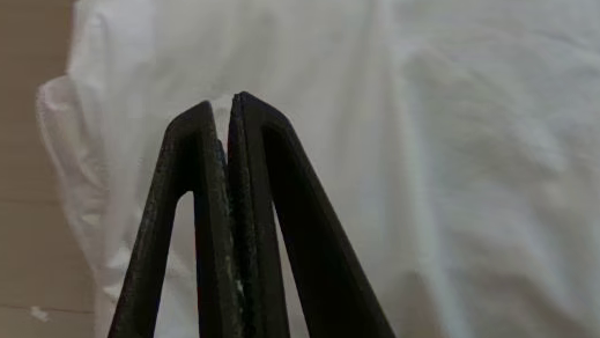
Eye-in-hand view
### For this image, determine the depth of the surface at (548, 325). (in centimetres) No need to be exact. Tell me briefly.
59 centimeters.

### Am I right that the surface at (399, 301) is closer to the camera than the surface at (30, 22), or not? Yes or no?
yes

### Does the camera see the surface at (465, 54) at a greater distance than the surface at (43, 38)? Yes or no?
no

